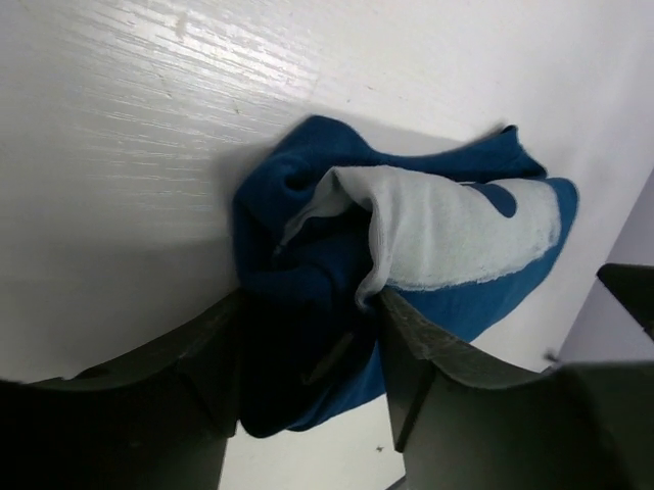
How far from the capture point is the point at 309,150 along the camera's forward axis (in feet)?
0.45

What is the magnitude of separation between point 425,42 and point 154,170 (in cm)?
12.3

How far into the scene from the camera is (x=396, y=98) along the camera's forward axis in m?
0.17

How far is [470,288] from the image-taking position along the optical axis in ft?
0.55

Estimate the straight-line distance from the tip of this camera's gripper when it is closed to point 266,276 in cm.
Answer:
2.8

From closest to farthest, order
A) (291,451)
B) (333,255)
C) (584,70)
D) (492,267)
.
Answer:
1. (333,255)
2. (492,267)
3. (291,451)
4. (584,70)

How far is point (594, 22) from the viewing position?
0.869ft

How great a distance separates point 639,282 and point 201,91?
0.33 meters

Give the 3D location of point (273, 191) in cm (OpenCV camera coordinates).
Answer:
(-1.7, -1.8, 12.3)

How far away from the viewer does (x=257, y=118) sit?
0.423ft

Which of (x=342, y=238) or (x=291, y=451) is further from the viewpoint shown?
(x=291, y=451)

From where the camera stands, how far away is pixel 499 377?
6.6cm

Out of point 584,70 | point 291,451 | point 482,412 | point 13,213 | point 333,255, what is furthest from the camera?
point 584,70

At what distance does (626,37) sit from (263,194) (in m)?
0.35

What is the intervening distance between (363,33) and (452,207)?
7.1cm

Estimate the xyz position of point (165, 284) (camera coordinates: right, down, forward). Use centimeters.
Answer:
(-5.4, 1.1, 13.1)

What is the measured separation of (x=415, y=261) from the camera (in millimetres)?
138

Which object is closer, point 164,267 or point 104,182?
point 104,182

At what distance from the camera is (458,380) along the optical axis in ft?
0.21

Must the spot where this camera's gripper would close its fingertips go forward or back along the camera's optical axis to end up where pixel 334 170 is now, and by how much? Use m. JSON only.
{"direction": "back", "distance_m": 0.024}

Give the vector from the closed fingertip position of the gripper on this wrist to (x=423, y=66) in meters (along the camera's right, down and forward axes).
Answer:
(0.046, -0.096, 0.022)

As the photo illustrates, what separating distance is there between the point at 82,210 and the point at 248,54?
65 mm

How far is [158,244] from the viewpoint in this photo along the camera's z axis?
124 millimetres

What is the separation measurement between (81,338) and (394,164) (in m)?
0.13

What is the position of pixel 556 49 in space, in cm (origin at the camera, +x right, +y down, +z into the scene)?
(14.0, -12.5, 24.5)

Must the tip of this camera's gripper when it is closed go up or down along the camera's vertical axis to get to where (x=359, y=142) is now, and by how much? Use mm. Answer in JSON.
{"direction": "up", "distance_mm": 58}

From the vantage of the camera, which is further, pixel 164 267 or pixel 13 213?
pixel 164 267
